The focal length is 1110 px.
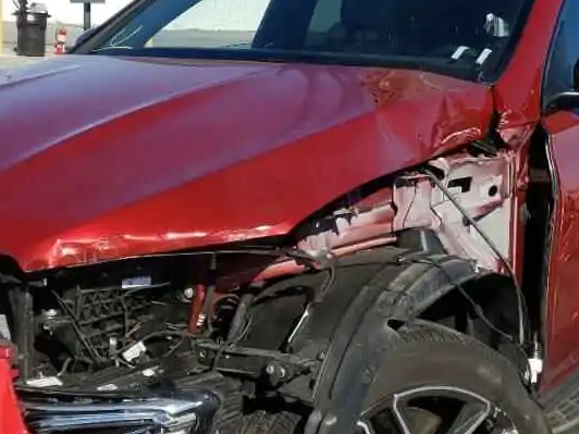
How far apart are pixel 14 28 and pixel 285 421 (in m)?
27.4

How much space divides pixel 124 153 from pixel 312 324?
56cm

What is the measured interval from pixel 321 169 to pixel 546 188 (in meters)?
0.94

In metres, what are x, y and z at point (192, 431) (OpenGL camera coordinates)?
(-0.18, -0.40, -2.07)

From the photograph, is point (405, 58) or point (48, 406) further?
point (405, 58)

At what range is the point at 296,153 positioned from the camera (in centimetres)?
249

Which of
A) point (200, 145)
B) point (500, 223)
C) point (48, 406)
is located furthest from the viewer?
point (500, 223)

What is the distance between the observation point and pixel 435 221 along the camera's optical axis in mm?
2911

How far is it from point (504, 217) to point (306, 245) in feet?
2.37

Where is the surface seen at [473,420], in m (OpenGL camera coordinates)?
(0.44, -0.49, -2.66)

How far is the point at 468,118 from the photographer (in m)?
2.94

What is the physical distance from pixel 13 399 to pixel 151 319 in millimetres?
498

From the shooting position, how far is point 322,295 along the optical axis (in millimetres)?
2527

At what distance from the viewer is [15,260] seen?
210cm

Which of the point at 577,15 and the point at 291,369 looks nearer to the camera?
the point at 291,369

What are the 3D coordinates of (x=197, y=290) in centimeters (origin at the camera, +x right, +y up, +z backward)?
(-20, -16, -242)

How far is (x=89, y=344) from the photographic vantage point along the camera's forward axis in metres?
2.34

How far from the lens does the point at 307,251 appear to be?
262cm

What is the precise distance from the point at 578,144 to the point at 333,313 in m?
1.22

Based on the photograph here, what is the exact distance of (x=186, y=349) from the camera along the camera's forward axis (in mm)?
2366

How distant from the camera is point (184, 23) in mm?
4035

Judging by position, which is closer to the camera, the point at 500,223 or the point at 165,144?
the point at 165,144

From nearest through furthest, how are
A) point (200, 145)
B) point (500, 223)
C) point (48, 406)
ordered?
point (48, 406), point (200, 145), point (500, 223)
